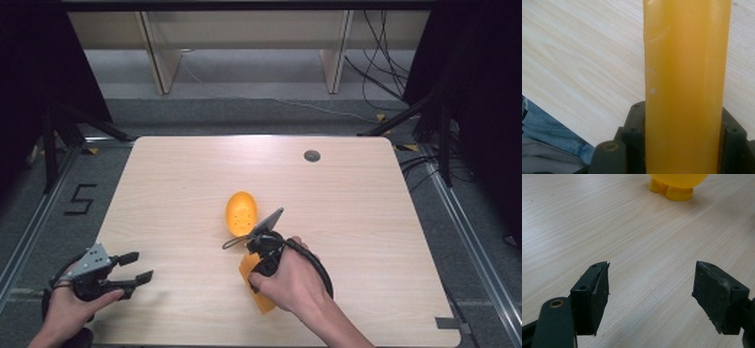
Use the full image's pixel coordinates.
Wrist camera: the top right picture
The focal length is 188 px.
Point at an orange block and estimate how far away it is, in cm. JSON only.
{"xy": [684, 86], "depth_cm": 6.9}
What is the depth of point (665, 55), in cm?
6.8
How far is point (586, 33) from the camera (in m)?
0.18
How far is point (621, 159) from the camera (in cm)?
6.3
